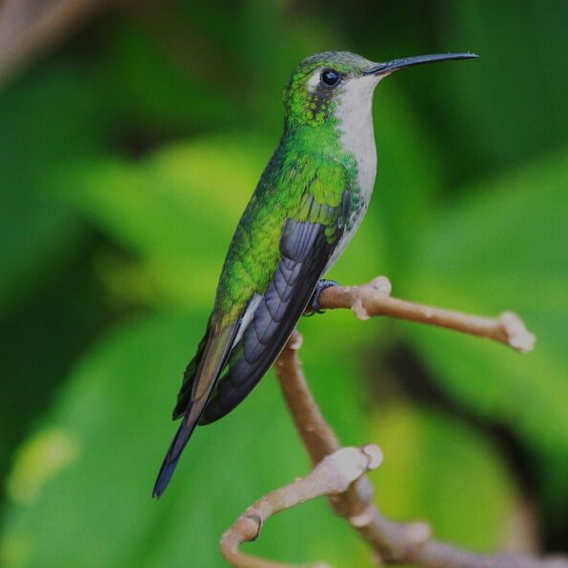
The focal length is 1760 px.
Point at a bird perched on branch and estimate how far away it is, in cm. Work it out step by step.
Position in the image: (286, 235)
Endpoints: (161, 493), (364, 60)
Apparent span = sqrt((364 - 161)^2 + (493 - 60)^2) = 478 px
Physical span ≈ 8.5 cm
Distance from the camera = focal length * physical span / apparent span = 1760 * 8.5 / 478 = 31.3 cm
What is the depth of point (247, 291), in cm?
31.6
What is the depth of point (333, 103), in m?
0.322
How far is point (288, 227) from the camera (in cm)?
31.6
